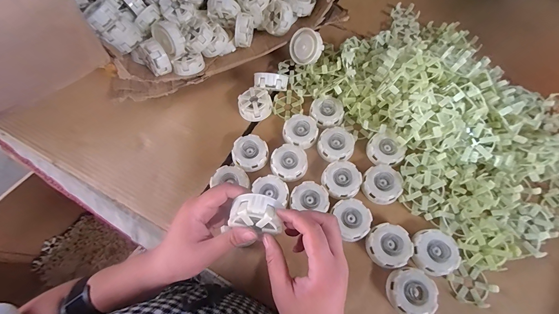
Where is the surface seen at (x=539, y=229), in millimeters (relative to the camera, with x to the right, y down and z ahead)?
(371, 103, 370)

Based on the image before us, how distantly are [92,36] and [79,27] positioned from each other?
0.018m

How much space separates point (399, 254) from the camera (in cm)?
36.4

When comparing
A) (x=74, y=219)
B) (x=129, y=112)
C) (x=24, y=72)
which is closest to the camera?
(x=24, y=72)

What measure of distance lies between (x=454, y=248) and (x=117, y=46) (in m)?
0.641

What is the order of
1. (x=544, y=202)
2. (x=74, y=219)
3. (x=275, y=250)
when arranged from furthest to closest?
(x=74, y=219)
(x=544, y=202)
(x=275, y=250)

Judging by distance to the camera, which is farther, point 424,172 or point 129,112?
point 129,112

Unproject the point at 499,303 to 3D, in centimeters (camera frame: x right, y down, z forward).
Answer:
(29.5, 19.7, 34.8)

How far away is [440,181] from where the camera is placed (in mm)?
393

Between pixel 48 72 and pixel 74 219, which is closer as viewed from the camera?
pixel 48 72

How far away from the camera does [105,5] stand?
43.3 centimetres

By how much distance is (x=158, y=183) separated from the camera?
43.6cm

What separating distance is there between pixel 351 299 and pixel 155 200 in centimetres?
33.6

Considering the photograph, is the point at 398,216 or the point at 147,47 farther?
the point at 147,47

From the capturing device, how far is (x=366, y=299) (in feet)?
1.190

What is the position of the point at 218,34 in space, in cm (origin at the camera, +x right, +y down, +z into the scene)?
(-11.6, -23.3, 49.2)

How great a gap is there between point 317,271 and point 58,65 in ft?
1.524

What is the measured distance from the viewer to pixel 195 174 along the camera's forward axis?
0.438m

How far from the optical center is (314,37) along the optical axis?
46.9 cm

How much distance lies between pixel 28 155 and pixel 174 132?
30.7 cm

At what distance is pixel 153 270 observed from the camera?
0.285 m

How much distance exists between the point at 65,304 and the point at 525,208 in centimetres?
62.6

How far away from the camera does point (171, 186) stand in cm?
43.2
